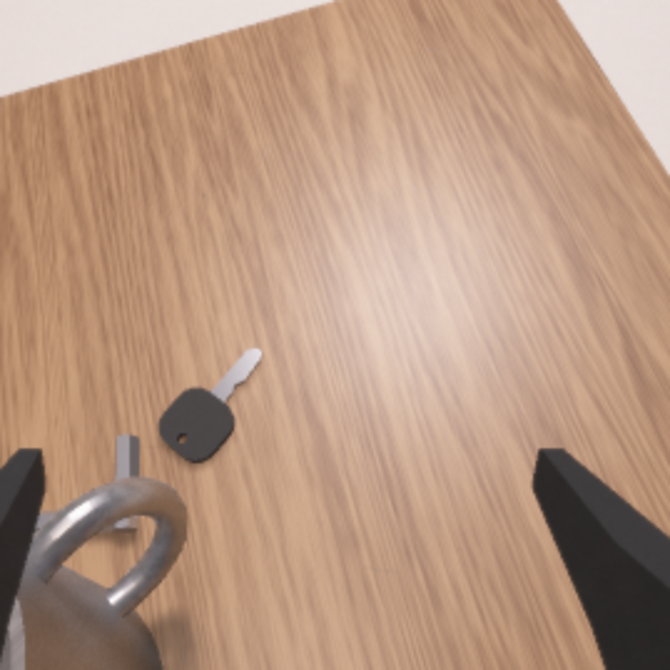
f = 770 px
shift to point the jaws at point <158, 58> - Left by 5.1 cm; up by 4.4 cm.
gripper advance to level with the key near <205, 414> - 11.6 cm.
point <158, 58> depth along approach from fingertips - 27.9 cm.
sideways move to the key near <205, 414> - Left by 2.2 cm.
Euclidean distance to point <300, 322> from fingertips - 15.1 cm.
